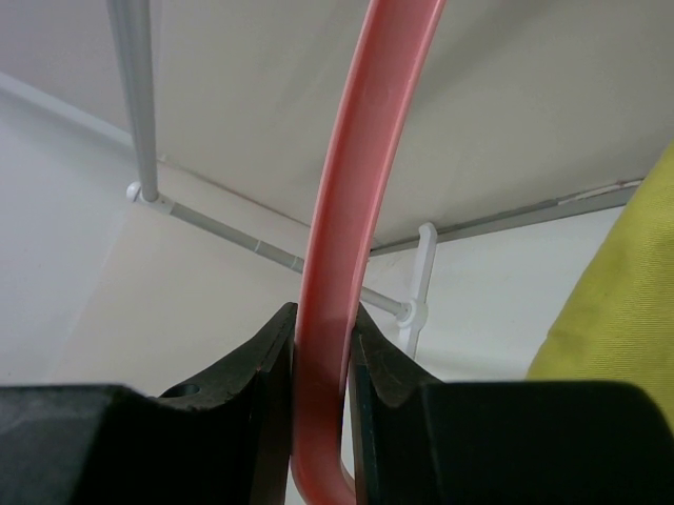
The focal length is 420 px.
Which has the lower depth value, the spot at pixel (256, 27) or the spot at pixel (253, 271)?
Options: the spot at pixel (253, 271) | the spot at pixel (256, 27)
the spot at pixel (256, 27)
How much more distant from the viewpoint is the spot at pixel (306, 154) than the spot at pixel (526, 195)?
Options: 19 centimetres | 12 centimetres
12 centimetres
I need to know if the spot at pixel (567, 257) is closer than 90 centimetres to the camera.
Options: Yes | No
Yes
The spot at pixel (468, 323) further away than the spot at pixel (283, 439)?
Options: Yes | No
Yes
